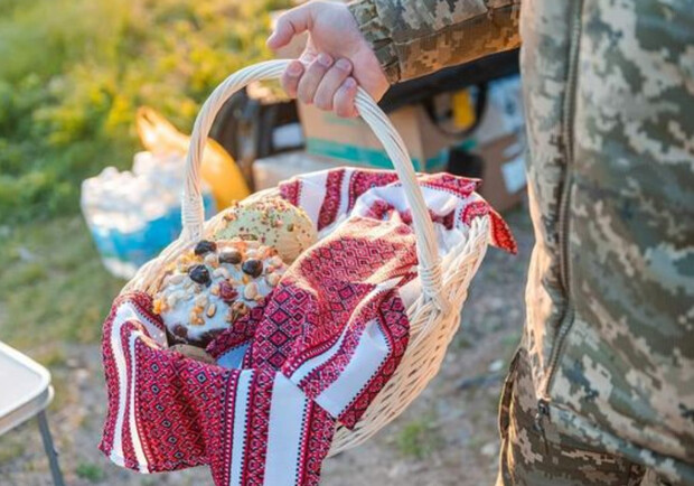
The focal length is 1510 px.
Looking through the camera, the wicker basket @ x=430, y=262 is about 169.5 cm away.
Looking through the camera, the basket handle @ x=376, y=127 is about 169.9 cm away.
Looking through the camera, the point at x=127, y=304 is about 174.4 cm away.
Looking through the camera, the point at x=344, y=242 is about 184.3 cm away.
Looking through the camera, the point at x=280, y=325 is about 171.6 cm away.
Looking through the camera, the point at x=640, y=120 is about 144.7 cm away.
